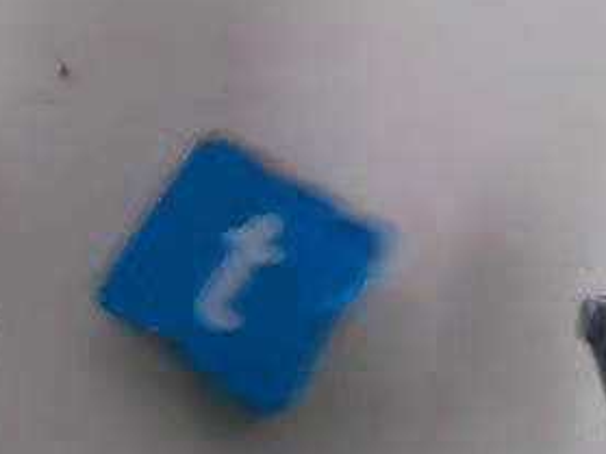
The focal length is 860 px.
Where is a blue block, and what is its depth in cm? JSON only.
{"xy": [244, 266], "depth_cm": 11.7}
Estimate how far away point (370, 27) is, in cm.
13.4
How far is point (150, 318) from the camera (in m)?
0.118
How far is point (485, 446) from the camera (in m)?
0.119
